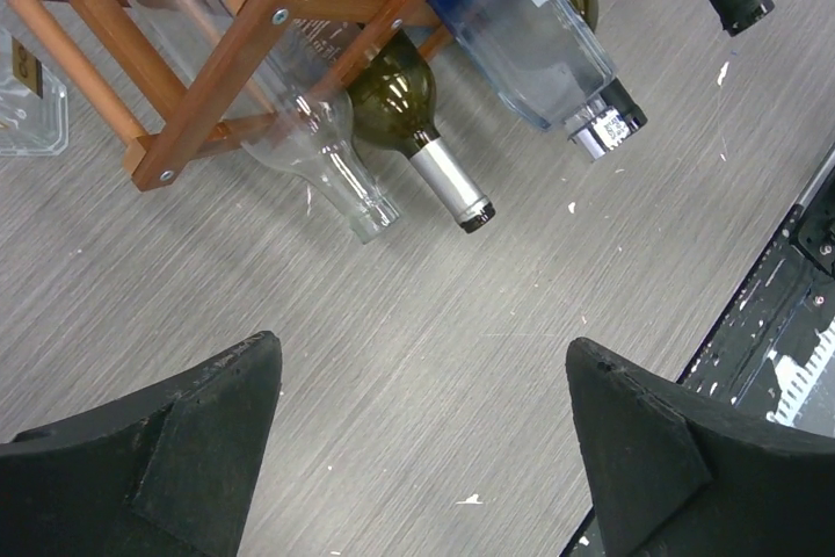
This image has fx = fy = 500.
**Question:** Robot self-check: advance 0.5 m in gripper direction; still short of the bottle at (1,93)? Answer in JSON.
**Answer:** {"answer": false}

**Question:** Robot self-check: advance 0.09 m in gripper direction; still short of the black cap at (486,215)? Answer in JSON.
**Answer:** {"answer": true}

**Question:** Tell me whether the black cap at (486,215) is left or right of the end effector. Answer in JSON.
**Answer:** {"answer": "right"}

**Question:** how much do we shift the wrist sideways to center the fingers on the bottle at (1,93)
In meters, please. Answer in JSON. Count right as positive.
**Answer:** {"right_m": -0.255}

